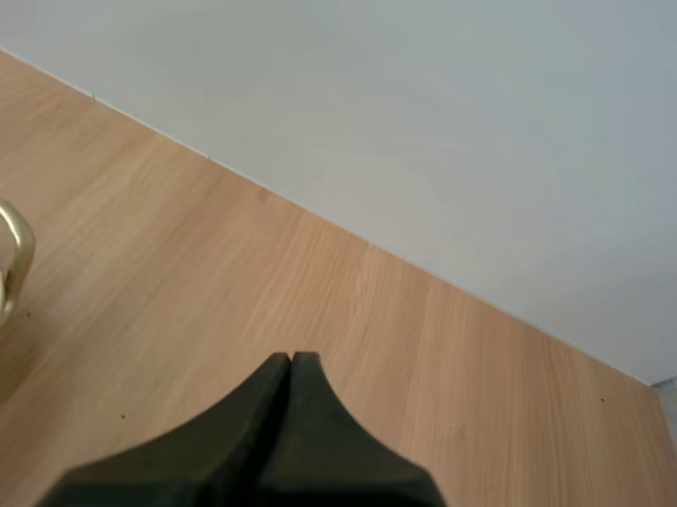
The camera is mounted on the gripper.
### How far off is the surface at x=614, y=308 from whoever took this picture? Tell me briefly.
448 millimeters from the camera.

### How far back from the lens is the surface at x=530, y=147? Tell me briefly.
352 millimeters from the camera.

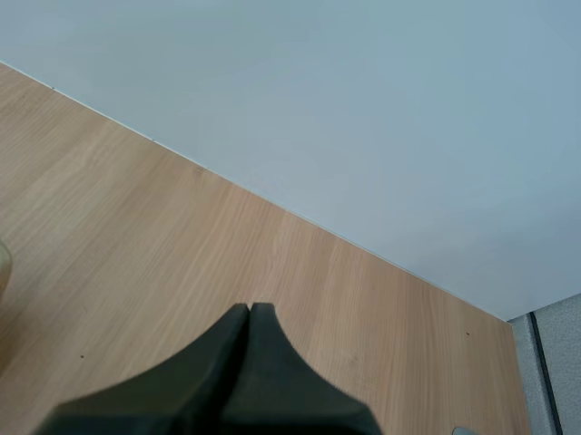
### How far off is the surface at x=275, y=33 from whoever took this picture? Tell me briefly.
332 millimeters from the camera.

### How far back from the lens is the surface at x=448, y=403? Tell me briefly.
437 millimeters from the camera.

